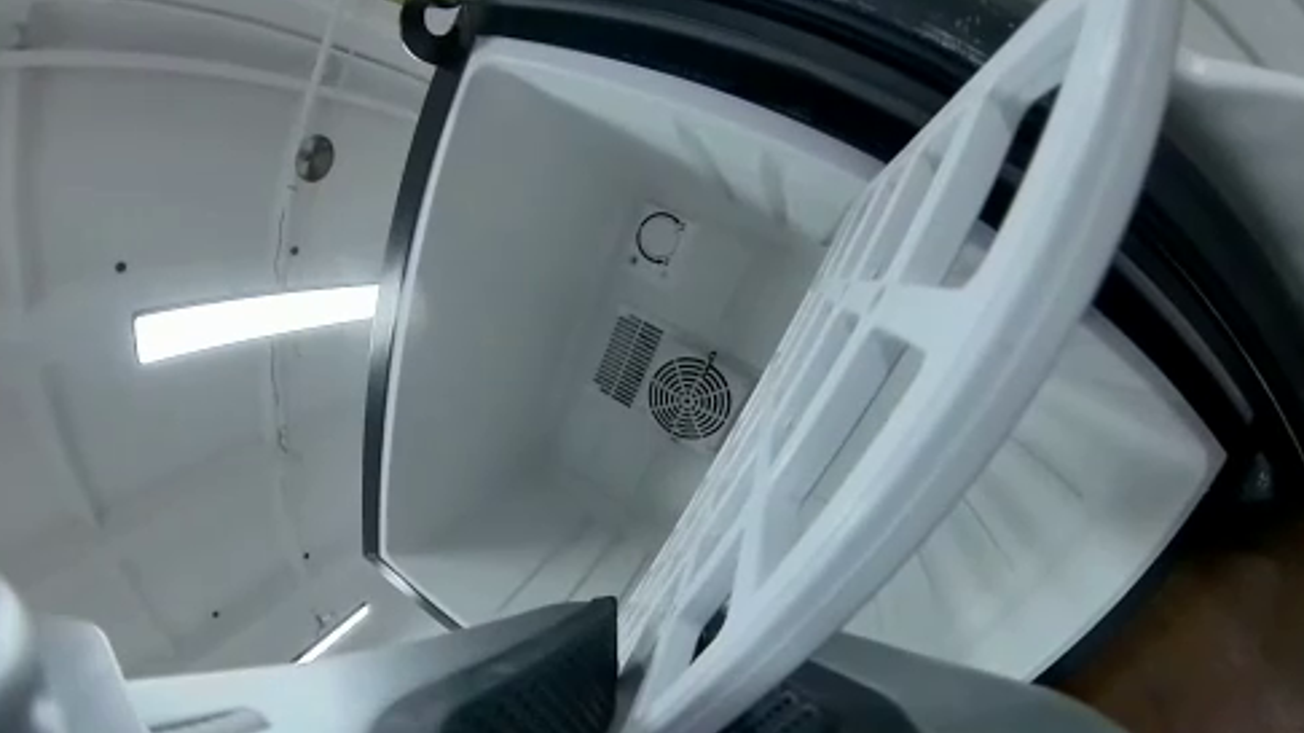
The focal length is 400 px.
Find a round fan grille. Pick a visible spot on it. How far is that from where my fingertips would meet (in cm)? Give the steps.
Where the fingertips would meet: at (626, 597), depth ≈ 10.7 cm
Round fan grille: at (690, 401), depth ≈ 37.9 cm
Forward = object depth - fingertip depth = 37.9 - 10.7 = 27.2 cm
Right of the fingertips ≈ 4.4 cm
Down from the fingertips ≈ -5.8 cm
Distance = √(forward² + right² + down²) = √(27.2² + 4.4² + (-5.8)²) = 28.2 cm
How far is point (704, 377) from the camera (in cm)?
36.9
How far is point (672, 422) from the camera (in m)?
0.394
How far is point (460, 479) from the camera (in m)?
0.333
